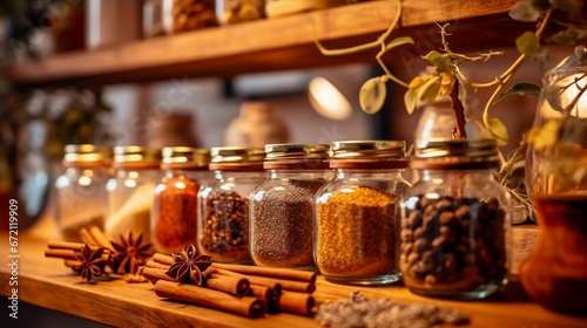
The estimated depth of the spot at (237, 31) from the camera is 93.0 centimeters.
The estimated depth of the jar of dark spice at (456, 221) from the camera is 65.9 centimeters.
The estimated depth of the cinnamon stick at (210, 299) from the camera is 68.5 centimeters.
The estimated depth of the jar filled with red spice at (229, 203) from the camera is 80.3 centimeters.
The estimated depth of the bundle of cinnamon sticks at (237, 287) from the camera is 68.0 centimeters.
The estimated depth of the spot at (341, 205) from the camera is 71.6 centimeters.
Compared with the gold metal lid at (456, 154), the blurred jar in background at (81, 191) is farther from the lens by 32.0 centimeters.
Along the camera's viewing axis, the spot at (62, 138) is 122.2 centimeters out.
